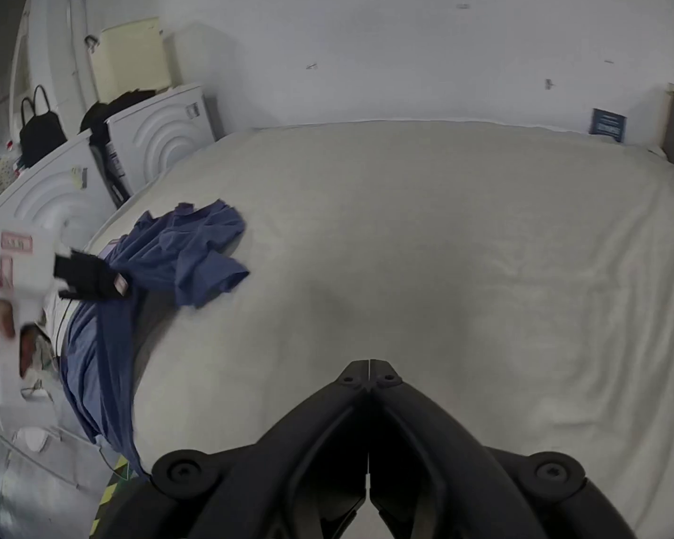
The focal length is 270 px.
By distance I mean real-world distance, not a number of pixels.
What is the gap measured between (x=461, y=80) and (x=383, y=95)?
32.8 centimetres

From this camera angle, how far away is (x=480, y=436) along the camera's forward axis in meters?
0.167

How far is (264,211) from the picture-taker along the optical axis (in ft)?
1.588

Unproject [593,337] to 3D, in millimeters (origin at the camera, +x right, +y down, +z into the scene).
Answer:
(262, 78, 186)

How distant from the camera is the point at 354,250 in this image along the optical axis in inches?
14.06

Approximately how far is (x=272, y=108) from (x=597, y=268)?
4.598 feet

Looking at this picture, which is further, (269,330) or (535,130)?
(535,130)

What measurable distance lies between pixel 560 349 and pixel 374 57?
1.134m

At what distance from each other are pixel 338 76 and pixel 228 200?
809 millimetres

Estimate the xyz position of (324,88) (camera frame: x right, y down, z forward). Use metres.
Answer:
(-0.077, -0.796, 1.007)

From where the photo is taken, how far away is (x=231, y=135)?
1115 millimetres

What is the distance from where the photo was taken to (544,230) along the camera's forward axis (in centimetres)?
30.8

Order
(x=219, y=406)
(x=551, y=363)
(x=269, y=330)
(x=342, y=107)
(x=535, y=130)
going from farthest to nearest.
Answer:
(x=342, y=107)
(x=535, y=130)
(x=269, y=330)
(x=219, y=406)
(x=551, y=363)

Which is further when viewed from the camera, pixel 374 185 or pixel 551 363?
pixel 374 185

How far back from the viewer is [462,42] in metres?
0.667

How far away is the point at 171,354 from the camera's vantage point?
0.952 feet

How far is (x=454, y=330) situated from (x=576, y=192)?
0.412 metres

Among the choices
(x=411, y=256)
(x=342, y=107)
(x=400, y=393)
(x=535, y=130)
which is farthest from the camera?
(x=342, y=107)

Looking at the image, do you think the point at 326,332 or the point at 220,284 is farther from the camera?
the point at 220,284

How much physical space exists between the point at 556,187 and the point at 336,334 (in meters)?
0.484

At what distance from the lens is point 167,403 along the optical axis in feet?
0.790

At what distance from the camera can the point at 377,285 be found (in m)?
0.306

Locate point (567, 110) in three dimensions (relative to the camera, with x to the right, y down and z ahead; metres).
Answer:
(0.884, -0.616, 0.644)
